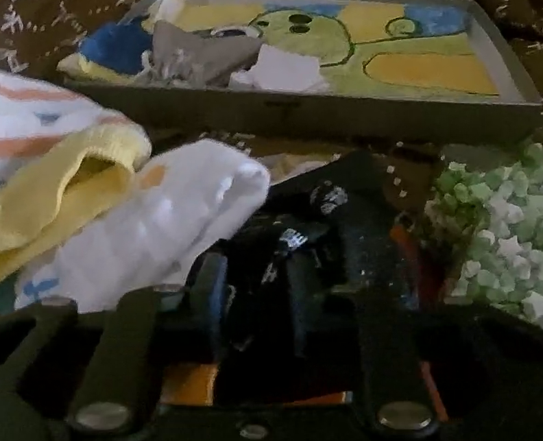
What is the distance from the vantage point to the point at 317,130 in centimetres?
30.9

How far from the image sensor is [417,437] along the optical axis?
0.189 feet

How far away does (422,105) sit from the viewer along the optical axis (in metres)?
0.30

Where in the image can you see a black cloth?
[316, 211]

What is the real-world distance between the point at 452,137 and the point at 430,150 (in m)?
0.02

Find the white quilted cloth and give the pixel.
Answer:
(151,232)

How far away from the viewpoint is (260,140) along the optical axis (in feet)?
1.03

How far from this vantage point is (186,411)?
0.209 feet

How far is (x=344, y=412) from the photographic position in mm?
64

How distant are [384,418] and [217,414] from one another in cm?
2.1

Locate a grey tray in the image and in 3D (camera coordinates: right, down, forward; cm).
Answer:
(302, 118), at (1.9, -6.2, 30.5)

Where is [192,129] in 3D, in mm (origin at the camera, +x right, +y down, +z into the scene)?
(-50, -57, 315)

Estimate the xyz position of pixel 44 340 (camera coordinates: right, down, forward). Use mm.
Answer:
(-37, 21, 77)

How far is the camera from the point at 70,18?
49.0cm

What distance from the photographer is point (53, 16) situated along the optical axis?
1.571ft

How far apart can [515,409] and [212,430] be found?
0.04m
